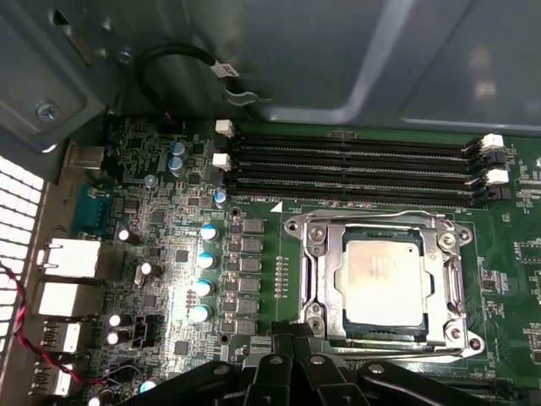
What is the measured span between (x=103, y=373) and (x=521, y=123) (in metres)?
0.262

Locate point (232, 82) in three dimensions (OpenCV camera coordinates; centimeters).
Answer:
(-2.0, -6.5, 17.3)

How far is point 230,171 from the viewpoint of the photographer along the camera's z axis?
0.180m

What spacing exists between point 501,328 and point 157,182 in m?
0.200

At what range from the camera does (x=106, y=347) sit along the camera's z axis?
6.52 inches

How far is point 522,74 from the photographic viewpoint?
0.152 meters

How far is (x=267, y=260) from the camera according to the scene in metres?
0.179

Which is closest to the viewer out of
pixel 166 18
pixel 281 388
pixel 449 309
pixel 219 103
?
pixel 281 388

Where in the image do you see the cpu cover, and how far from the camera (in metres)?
(380, 227), 0.180 metres

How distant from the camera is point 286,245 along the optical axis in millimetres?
181

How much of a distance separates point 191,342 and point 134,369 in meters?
0.030

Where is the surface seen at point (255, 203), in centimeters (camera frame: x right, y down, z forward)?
(-0.8, -0.2, 18.8)

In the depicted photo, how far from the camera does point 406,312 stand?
0.540 feet

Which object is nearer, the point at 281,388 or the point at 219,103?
the point at 281,388

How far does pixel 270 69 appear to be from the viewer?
16.3 centimetres

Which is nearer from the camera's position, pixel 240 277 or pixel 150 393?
pixel 150 393

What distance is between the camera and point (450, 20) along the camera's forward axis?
0.412 ft

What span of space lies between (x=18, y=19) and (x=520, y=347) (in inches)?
9.82
